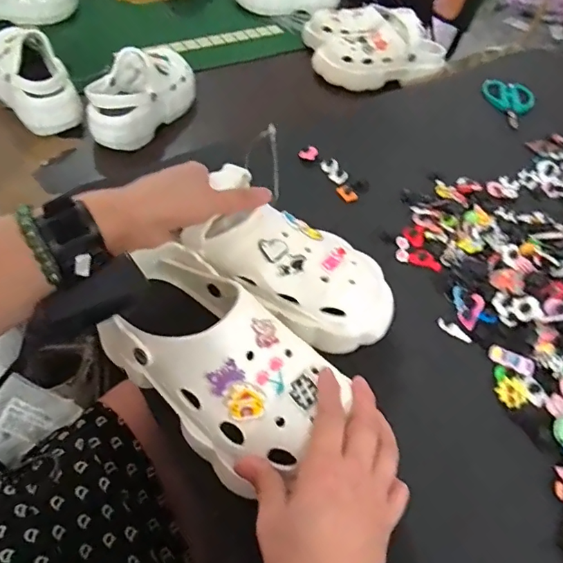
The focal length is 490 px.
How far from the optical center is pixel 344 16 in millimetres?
1026

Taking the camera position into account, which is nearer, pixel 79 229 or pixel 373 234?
pixel 79 229

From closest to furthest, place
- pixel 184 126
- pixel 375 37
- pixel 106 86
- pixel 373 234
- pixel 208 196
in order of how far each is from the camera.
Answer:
pixel 208 196 → pixel 373 234 → pixel 106 86 → pixel 184 126 → pixel 375 37

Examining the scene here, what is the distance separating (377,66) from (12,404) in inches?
33.77

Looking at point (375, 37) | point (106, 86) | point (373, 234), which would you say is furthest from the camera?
point (375, 37)

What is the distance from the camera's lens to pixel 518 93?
82.2 cm

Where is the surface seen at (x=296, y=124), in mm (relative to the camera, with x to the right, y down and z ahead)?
(24, -255, 775)

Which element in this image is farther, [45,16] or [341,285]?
[45,16]

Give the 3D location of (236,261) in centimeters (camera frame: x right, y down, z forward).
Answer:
(-4.2, -1.9, 44.7)

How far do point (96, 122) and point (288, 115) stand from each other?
0.31m

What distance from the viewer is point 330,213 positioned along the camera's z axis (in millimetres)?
612

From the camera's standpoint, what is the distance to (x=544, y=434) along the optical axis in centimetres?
45.6

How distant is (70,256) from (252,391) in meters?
0.17

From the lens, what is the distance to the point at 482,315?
20.94 inches

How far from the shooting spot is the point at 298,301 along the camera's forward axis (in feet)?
1.47

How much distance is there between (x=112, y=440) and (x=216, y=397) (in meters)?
0.26

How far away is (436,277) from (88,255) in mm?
379

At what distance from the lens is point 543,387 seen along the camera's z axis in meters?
0.48

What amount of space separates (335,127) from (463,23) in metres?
1.11

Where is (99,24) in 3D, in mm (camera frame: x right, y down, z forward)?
(-409, -577, 1050)

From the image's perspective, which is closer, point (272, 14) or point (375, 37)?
point (375, 37)

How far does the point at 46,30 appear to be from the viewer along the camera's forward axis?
0.98 meters

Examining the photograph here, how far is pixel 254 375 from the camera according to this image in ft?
1.26
